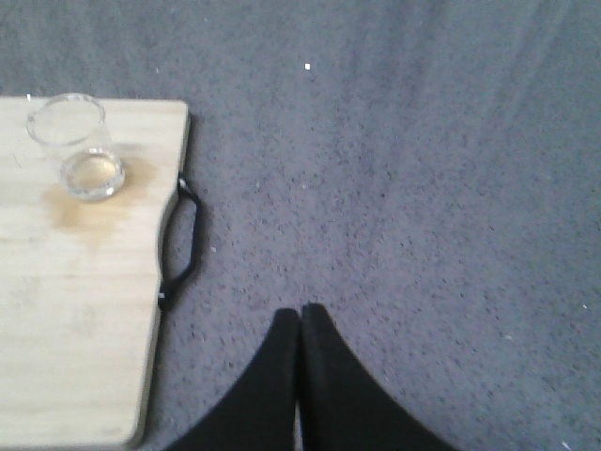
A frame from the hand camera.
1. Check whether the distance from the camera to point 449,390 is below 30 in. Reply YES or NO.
YES.
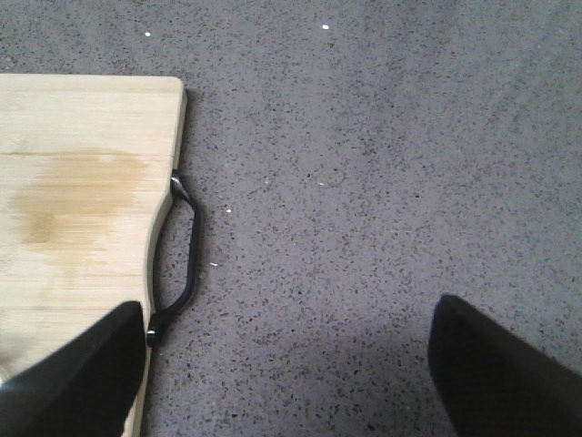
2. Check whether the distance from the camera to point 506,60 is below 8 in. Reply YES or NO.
NO.
